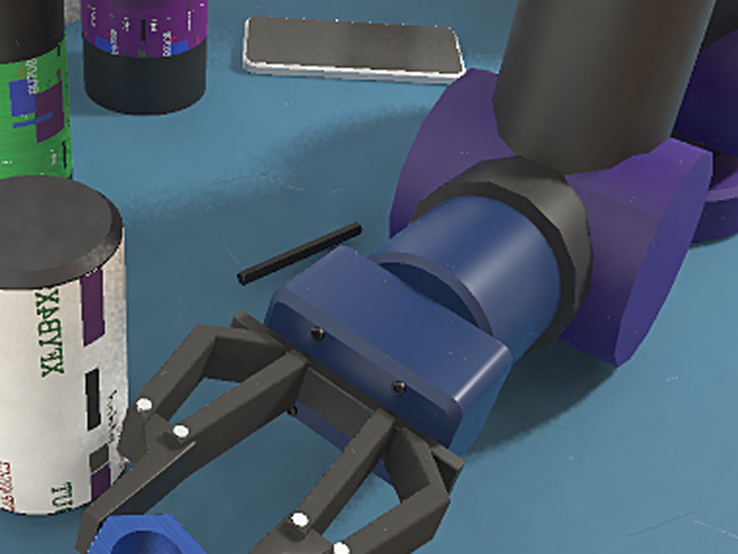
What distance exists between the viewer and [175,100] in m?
0.708

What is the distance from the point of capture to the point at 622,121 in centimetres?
49.7

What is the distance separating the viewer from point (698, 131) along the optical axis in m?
0.624

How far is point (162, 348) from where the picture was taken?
1.803 ft

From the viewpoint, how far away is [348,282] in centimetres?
43.0

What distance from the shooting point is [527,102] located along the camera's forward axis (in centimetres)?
50.8

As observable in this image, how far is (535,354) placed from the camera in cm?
57.3

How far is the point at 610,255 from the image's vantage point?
1.633ft

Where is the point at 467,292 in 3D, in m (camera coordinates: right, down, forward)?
(0.036, 0.005, 0.435)

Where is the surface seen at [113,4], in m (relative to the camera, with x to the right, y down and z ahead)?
(-0.146, -0.155, 0.661)

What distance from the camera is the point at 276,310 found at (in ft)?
1.374
